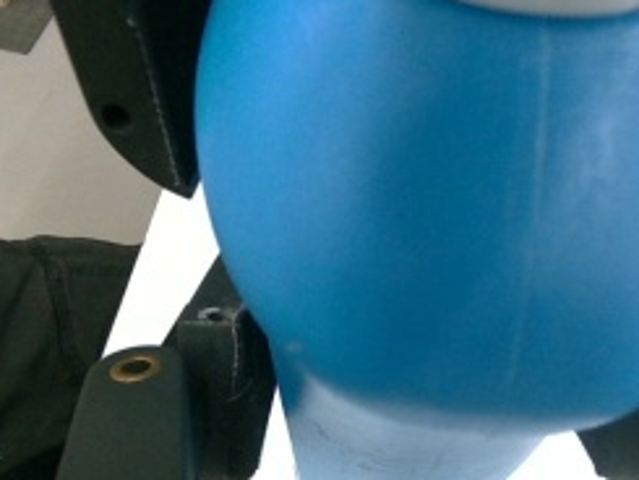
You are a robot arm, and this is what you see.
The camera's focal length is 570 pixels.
distance camera to the spot at (246, 444): 3.1 in
distance camera to the spot at (567, 470): 10.7 in
distance camera to the spot at (457, 387): 2.1 in
distance camera to the spot at (567, 306): 1.9 in
